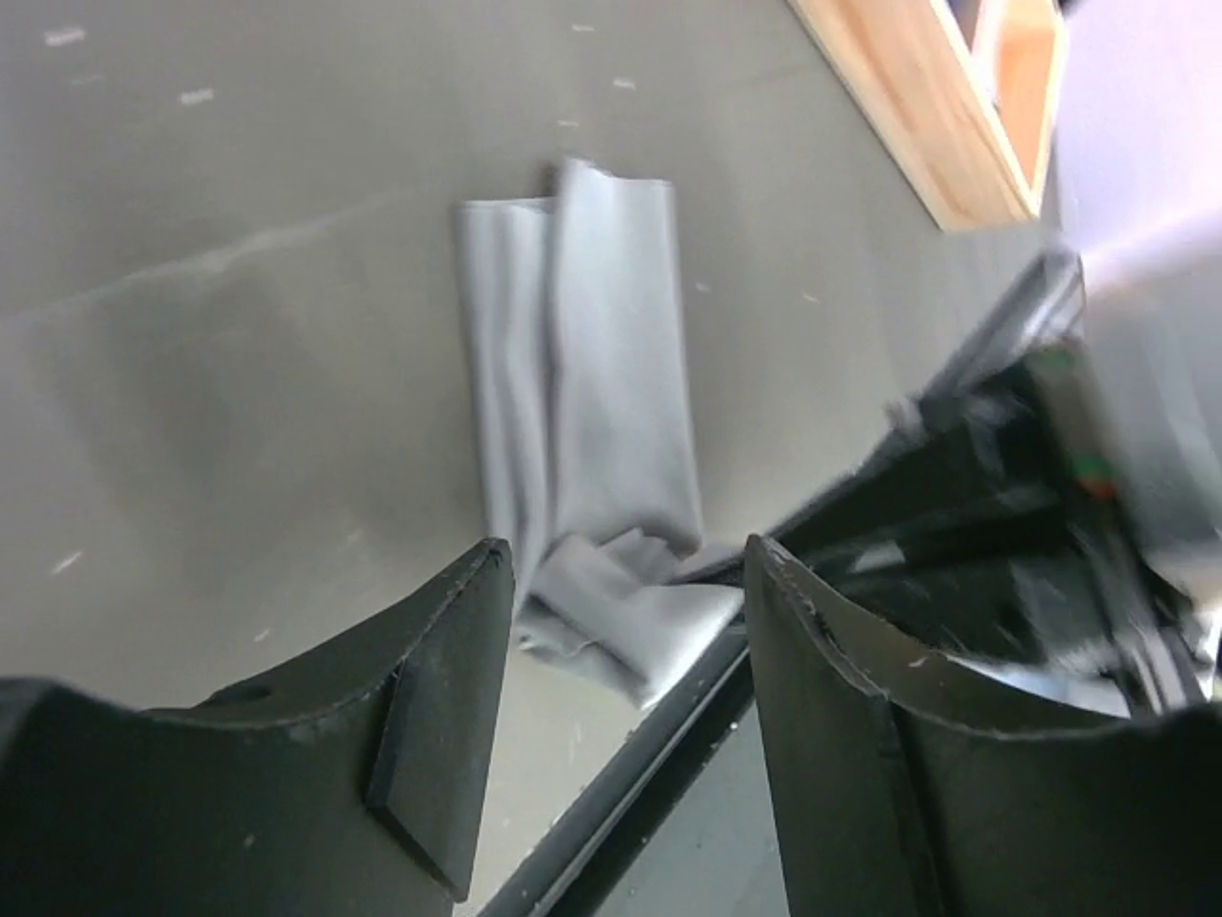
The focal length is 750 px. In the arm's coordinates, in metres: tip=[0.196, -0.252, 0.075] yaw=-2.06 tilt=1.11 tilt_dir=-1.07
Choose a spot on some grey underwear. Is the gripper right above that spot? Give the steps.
Grey underwear: pixel (583, 383)
Spot straight below the gripper: (443, 531)
Error right in the image ≈ 0.048 m
Error up in the image ≈ 0.040 m
Image right, in the arm's axes = (cos(yaw), sin(yaw)) = (cos(-2.06), sin(-2.06)) = (-0.470, -0.883)
Image up, in the arm's axes = (-sin(yaw), cos(yaw)) = (0.883, -0.470)
Move = error right · image right + error up · image up = 0.048 · (-0.470, -0.883) + 0.040 · (0.883, -0.470) = (0.013, -0.061) m
New position = tip + move = (0.196, -0.252) + (0.013, -0.061) = (0.209, -0.313) m
Distance to move = √(0.013² + (-0.061)²) = 0.062 m
Lined up (within 0.02 m)? 0.062 ≥ 0.02, so no
